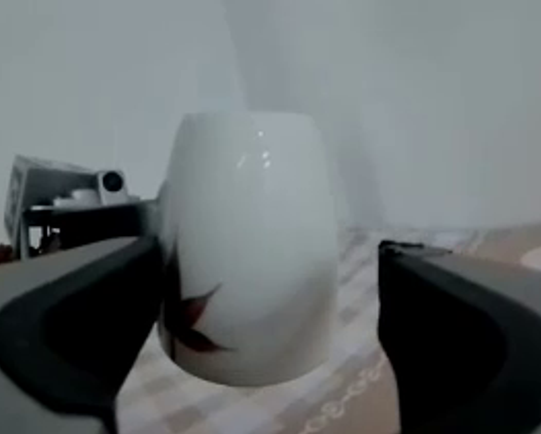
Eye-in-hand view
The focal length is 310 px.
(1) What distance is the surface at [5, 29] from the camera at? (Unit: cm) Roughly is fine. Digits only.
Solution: 47
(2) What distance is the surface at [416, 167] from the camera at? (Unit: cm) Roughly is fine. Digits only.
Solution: 57
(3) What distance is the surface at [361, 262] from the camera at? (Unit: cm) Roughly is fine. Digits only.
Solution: 55
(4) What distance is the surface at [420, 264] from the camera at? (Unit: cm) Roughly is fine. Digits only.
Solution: 8
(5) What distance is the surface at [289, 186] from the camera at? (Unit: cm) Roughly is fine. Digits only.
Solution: 9
